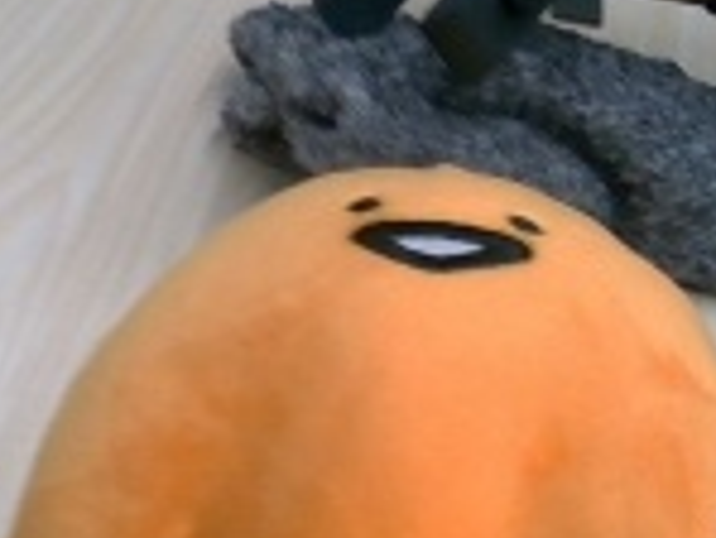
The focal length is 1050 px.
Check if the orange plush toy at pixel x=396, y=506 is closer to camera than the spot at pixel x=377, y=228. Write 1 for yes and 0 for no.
1
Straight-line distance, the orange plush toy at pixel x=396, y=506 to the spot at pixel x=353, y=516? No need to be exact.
6 millimetres
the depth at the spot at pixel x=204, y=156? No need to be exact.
345 millimetres
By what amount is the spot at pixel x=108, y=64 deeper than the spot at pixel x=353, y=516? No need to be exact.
244 millimetres
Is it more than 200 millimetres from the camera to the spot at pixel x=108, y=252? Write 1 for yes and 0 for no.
1
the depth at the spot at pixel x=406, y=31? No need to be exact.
343 millimetres
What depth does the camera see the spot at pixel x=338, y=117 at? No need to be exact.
302 millimetres
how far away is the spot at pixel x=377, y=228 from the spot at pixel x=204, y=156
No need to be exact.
185 millimetres
